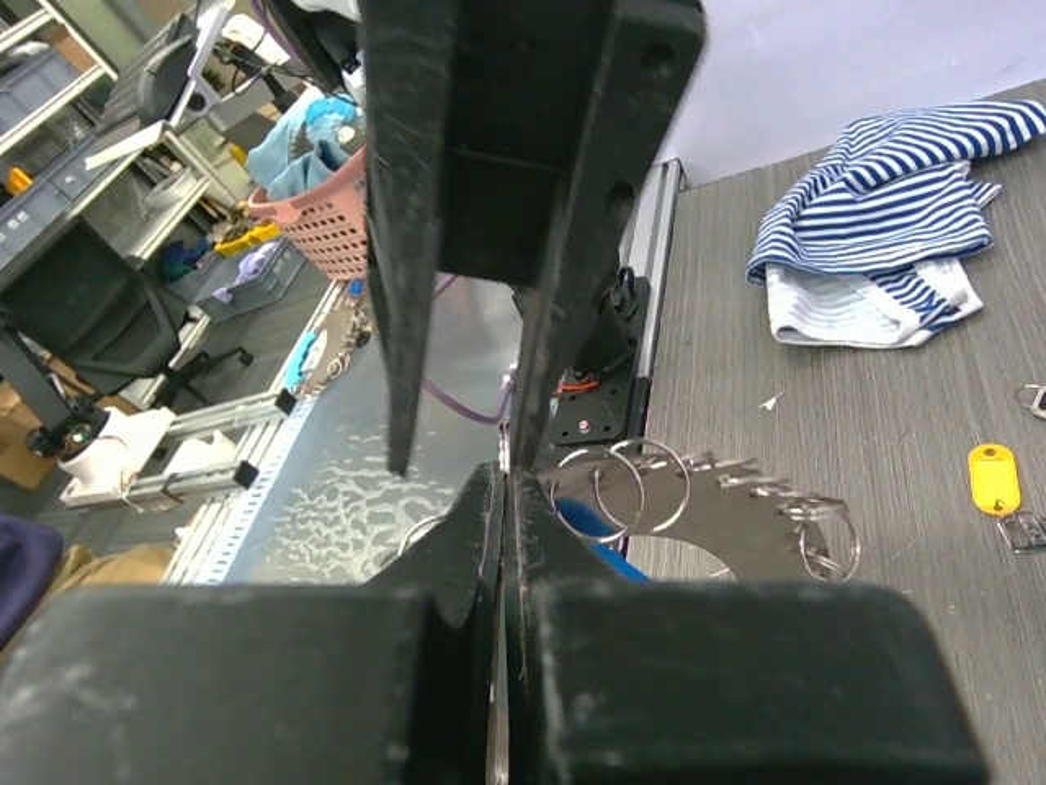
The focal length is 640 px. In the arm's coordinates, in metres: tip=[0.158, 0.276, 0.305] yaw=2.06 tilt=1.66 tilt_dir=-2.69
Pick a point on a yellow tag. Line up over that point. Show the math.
Yellow tag: pixel (992, 465)
Going straight down, the gripper lands: below the image
Gap right in the image ≈ 0.177 m
Gap up in the image ≈ 0.148 m
Image right, in the arm's axes = (cos(yaw), sin(yaw)) = (cos(2.06), sin(2.06)) = (-0.470, 0.883)
Image up, in the arm's axes = (-sin(yaw), cos(yaw)) = (-0.883, -0.470)
Move = gap right × image right + gap up × image up = 0.177 × (-0.470, 0.883) + 0.148 × (-0.883, -0.470) = (-0.214, 0.087) m
New position = tip + move = (0.158, 0.276) + (-0.214, 0.087) = (-0.056, 0.363) m
Length of the move = √((-0.214)² + 0.087²) = 0.231 m
Lined up to begin with (within 0.02 m)? 0.231 ≥ 0.02, so no
